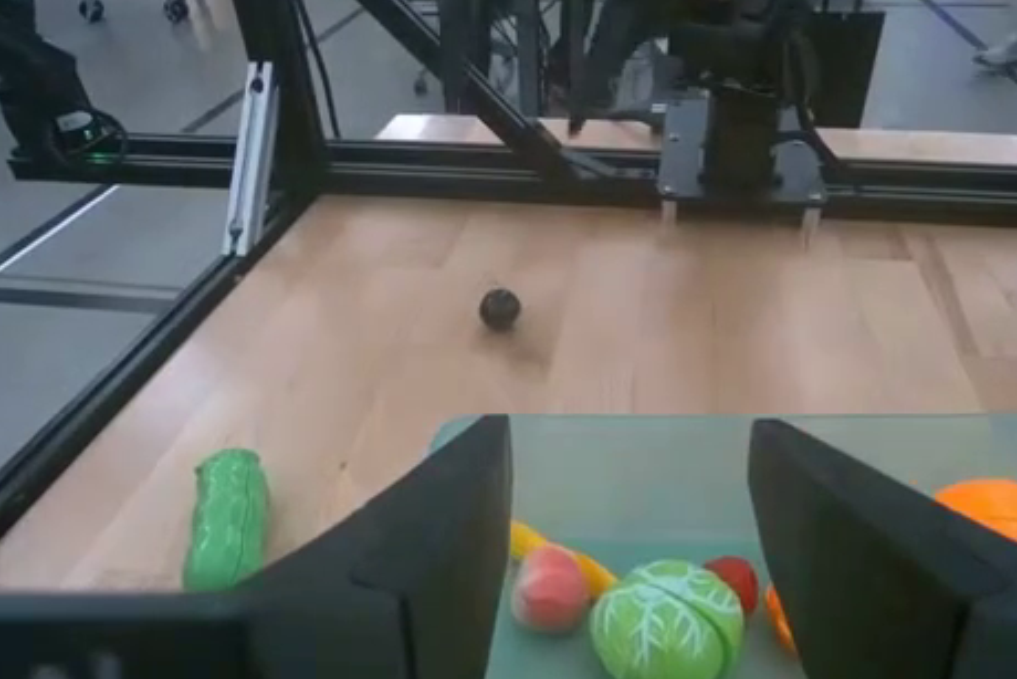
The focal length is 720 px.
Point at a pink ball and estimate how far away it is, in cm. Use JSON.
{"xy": [551, 587], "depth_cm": 27.5}
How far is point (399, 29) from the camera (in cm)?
52.0
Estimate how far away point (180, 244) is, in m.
2.27
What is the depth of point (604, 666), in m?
0.27
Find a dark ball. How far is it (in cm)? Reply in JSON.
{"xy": [502, 308], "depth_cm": 43.8}
